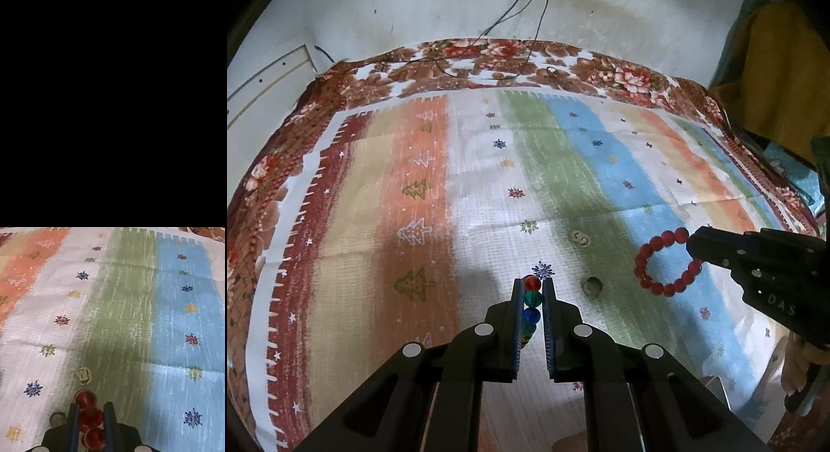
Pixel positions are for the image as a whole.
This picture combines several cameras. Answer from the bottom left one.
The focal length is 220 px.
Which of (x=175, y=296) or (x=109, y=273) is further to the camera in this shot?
(x=109, y=273)

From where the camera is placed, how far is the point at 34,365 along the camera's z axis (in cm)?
26.5

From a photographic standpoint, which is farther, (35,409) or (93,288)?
(93,288)

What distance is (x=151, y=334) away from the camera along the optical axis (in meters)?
0.30

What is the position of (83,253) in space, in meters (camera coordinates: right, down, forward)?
(-0.060, -0.187, 0.444)

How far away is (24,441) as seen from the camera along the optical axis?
0.665 feet

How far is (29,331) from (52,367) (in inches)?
2.91

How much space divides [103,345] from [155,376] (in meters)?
0.08

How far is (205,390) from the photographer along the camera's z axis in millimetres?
246

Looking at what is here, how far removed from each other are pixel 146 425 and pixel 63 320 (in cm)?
18.9

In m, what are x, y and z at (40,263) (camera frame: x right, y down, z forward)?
(-0.146, -0.161, 0.420)

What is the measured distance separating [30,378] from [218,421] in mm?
233

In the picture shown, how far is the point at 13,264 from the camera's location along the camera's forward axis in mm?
424

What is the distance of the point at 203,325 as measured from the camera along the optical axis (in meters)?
0.31

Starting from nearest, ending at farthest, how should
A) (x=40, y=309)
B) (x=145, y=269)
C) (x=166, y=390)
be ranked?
(x=166, y=390) < (x=40, y=309) < (x=145, y=269)

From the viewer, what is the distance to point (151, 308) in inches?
13.17

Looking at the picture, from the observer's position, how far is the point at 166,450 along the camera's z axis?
202 millimetres

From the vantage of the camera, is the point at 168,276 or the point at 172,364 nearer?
the point at 172,364

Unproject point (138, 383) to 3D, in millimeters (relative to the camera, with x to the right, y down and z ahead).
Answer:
(31, 51, 252)

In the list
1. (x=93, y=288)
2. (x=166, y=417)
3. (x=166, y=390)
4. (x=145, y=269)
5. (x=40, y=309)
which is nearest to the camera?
(x=166, y=417)

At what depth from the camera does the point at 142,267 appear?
1.340ft

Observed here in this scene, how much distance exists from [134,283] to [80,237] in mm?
223

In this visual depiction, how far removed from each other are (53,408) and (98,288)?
0.706ft
